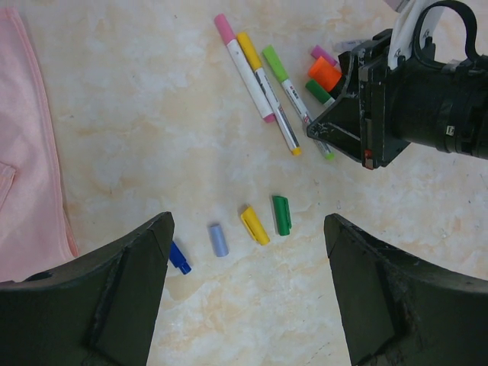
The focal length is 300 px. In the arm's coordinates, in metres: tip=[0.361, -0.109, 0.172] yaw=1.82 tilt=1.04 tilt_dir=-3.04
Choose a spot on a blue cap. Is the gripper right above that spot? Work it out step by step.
Blue cap: at (217, 238)
Spot straight below the gripper: (213, 224)
Offset right in the picture ≈ 0.004 m
Offset up in the picture ≈ -0.013 m
Picture right, in the arm's axes = (cos(yaw), sin(yaw)) = (cos(1.82), sin(1.82)) = (-0.247, 0.969)
Picture up, in the arm's axes = (-sin(yaw), cos(yaw)) = (-0.969, -0.247)
Move = offset right × picture right + offset up × picture up = 0.004 × (-0.247, 0.969) + (-0.013) × (-0.969, -0.247) = (0.012, 0.007) m
New position = tip + move = (0.361, -0.109) + (0.012, 0.007) = (0.373, -0.102) m
Distance to move = √(0.012² + 0.007²) = 0.014 m
Lined up (within 0.02 m)? 0.014 < 0.02, so yes
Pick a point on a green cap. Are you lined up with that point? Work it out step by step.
Green cap: at (271, 57)
Spot straight below the gripper: (213, 224)
Offset right in the picture ≈ 0.056 m
Offset up in the picture ≈ 0.177 m
Picture right, in the arm's axes = (cos(yaw), sin(yaw)) = (cos(1.82), sin(1.82)) = (-0.247, 0.969)
Picture up, in the arm's axes = (-sin(yaw), cos(yaw)) = (-0.969, -0.247)
Move = offset right × picture right + offset up × picture up = 0.056 × (-0.247, 0.969) + 0.177 × (-0.969, -0.247) = (-0.185, 0.011) m
New position = tip + move = (0.361, -0.109) + (-0.185, 0.011) = (0.176, -0.098) m
Distance to move = √((-0.185)² + 0.011²) = 0.185 m
Lined up (within 0.02 m)? 0.185 ≥ 0.02, so no
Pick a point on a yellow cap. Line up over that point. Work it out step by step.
Yellow cap: at (249, 219)
Spot straight below the gripper: (213, 224)
Offset right in the picture ≈ 0.035 m
Offset up in the picture ≈ 0.005 m
Picture right, in the arm's axes = (cos(yaw), sin(yaw)) = (cos(1.82), sin(1.82)) = (-0.247, 0.969)
Picture up, in the arm's axes = (-sin(yaw), cos(yaw)) = (-0.969, -0.247)
Move = offset right × picture right + offset up × picture up = 0.035 × (-0.247, 0.969) + 0.005 × (-0.969, -0.247) = (-0.013, 0.033) m
New position = tip + move = (0.361, -0.109) + (-0.013, 0.033) = (0.348, -0.076) m
Distance to move = √((-0.013)² + 0.033²) = 0.035 m
Lined up before the move (within 0.02 m)? 0.035 ≥ 0.02, so no
